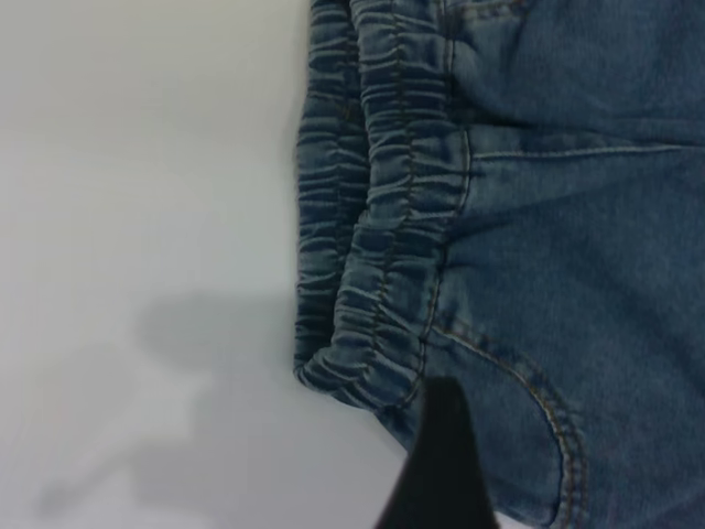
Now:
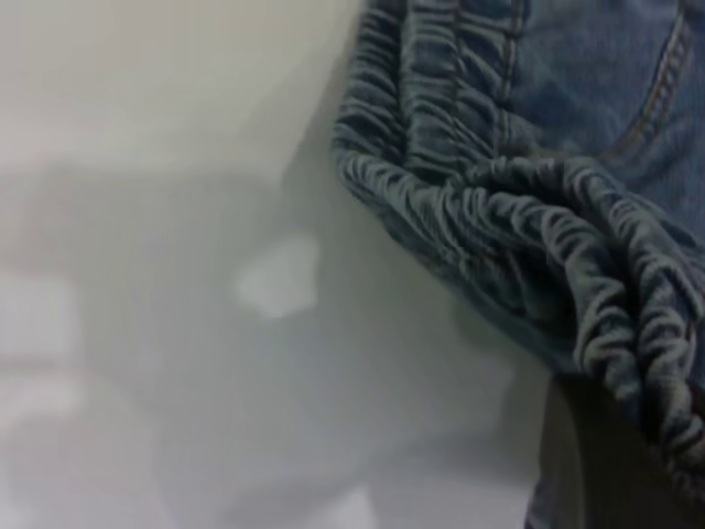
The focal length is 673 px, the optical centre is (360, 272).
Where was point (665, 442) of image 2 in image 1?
on the gripper
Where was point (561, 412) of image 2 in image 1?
on the gripper
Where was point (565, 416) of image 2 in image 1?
on the gripper
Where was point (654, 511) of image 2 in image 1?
on the gripper
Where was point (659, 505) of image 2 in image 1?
on the gripper
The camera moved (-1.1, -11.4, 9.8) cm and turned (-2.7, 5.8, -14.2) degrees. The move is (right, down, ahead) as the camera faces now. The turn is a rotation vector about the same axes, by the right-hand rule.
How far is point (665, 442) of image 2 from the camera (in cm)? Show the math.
Same point in image 1: it moves with the camera, so can't triangulate
Depth: about 10.3 cm
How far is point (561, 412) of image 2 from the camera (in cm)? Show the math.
Same point in image 1: it moves with the camera, so can't triangulate
Depth: about 11.6 cm
